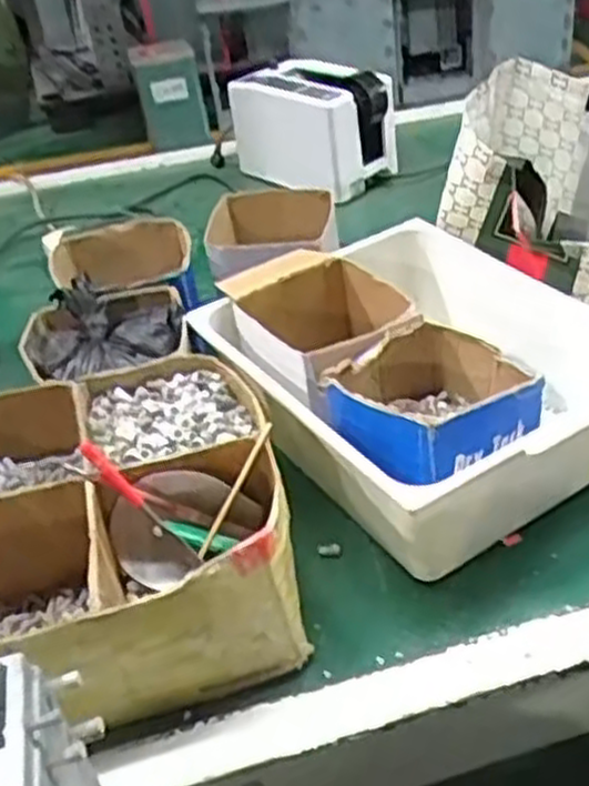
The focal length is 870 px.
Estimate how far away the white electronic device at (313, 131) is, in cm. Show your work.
Opposite edges: (233, 131), (396, 131)
Physical span ≈ 24.2 cm
Apparent span = 396 - 233 = 163 px
Distance = focal length · physical span / apparent span = 870 · 24.2 / 163 = 129.2 cm
